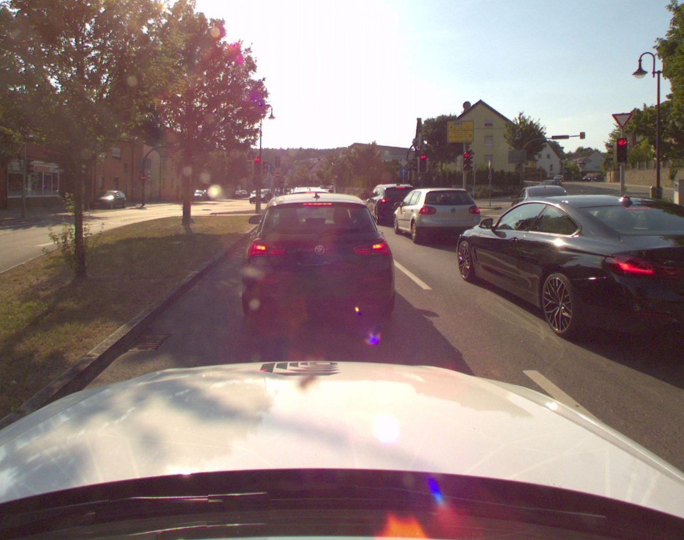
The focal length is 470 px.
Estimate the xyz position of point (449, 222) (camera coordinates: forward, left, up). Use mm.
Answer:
(12209, -2644, 1246)

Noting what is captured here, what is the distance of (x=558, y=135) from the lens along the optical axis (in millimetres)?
52215

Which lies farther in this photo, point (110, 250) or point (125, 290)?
point (110, 250)

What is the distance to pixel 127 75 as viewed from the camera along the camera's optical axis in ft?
17.7

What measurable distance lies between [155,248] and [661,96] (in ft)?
67.8

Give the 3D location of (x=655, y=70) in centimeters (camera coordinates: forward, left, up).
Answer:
(1954, -1271, 810)

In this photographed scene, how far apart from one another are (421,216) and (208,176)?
216 feet

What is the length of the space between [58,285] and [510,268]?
703cm

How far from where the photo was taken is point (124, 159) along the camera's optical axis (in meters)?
47.4

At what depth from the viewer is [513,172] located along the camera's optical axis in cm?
6865

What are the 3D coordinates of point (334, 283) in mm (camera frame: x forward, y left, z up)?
(4987, 99, -118)

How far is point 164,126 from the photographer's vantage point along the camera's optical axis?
15.9 m

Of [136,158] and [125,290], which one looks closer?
[125,290]

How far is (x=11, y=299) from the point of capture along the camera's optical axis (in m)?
5.66

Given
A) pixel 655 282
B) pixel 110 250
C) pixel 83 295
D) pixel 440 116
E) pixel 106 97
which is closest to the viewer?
pixel 655 282

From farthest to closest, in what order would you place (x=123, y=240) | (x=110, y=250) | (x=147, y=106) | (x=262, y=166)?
1. (x=262, y=166)
2. (x=123, y=240)
3. (x=110, y=250)
4. (x=147, y=106)

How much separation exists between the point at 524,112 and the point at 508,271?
188 feet

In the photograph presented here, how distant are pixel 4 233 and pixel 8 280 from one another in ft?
37.1

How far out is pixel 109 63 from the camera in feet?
18.8

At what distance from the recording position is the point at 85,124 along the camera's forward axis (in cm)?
597

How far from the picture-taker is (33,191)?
34.5 meters

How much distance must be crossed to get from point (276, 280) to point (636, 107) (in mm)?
29565

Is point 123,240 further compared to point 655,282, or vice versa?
point 123,240
